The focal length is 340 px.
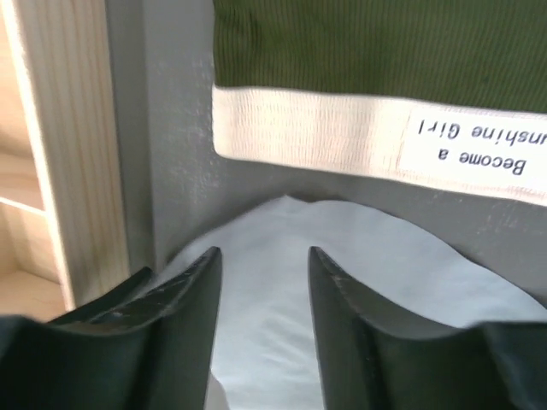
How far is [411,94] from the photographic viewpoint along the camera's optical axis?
137 millimetres

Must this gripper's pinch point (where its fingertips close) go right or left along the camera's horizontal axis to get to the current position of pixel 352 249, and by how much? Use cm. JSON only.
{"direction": "right", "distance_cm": 4.7}

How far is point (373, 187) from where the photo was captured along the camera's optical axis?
0.164 m

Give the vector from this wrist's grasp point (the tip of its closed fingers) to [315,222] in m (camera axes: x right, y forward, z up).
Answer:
(0.027, 0.033, 0.012)

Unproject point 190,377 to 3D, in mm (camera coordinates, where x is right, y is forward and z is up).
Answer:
(-23, 90, -46)

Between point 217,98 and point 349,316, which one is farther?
point 217,98

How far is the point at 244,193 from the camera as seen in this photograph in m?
0.188

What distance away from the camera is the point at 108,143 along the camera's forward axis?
194 mm

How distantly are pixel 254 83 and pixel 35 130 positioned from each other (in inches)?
4.04

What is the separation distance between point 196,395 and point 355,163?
4.49 inches

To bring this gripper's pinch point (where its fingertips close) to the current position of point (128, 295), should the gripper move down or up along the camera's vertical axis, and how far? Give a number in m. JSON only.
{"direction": "down", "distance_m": 0.030}

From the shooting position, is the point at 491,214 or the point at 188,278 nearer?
the point at 188,278

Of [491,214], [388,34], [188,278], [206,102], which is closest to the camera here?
[188,278]

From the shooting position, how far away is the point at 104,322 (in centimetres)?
6.8

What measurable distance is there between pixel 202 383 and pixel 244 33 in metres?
0.138

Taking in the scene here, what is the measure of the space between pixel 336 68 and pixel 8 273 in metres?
0.305

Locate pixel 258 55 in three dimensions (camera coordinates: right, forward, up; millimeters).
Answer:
(-7, 147, 67)

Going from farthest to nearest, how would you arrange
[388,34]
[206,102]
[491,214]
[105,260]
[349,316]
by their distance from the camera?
[105,260]
[206,102]
[491,214]
[388,34]
[349,316]

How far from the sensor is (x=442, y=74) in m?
0.130

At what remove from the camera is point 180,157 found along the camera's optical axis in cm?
19.2

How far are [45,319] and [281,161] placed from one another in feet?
0.705

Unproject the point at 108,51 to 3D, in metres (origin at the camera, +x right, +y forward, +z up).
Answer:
(-0.088, 0.178, 0.084)

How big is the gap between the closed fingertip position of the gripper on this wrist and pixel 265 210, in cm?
4.4

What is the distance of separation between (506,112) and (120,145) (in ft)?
0.651

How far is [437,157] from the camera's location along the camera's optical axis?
0.474ft

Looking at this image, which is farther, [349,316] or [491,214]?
[491,214]

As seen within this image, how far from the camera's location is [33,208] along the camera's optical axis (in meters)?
0.176
